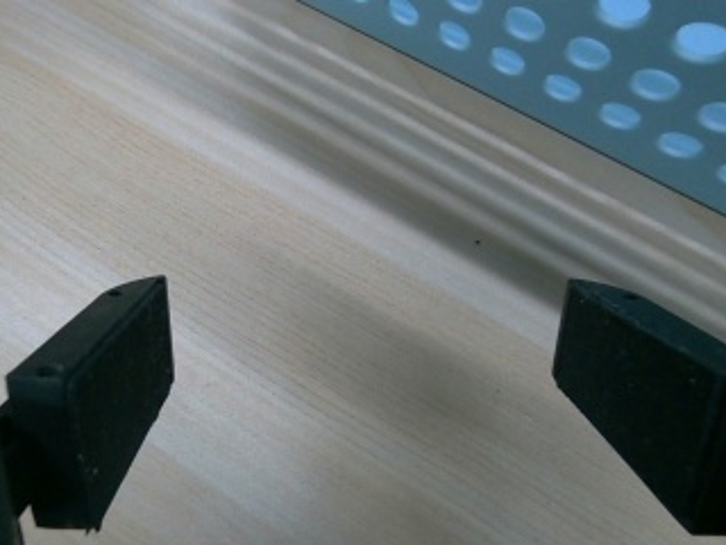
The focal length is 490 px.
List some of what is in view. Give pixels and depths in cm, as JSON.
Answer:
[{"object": "bare wooden table", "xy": [180, 171], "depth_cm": 15.0}, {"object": "blue perforated basket", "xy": [634, 103], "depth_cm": 11.8}]

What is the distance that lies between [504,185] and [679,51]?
0.055 m

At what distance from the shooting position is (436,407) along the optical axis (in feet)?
0.456

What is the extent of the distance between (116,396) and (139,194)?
97 millimetres

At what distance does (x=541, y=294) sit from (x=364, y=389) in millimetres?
56

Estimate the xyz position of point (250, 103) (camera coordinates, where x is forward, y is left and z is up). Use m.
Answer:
(0.153, 0.036, 0.053)

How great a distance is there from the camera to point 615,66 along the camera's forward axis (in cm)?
11.0

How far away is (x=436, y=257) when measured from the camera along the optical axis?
0.145m

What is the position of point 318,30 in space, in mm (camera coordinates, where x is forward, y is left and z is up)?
(156, 14, 77)

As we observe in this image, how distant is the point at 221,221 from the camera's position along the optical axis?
14.8cm

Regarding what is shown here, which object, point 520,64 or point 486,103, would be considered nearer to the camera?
point 520,64

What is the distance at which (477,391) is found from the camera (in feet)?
0.457

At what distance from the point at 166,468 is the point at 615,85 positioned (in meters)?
0.152

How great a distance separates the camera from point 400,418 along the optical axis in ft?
0.455

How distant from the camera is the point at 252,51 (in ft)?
0.510

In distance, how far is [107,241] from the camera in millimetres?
148
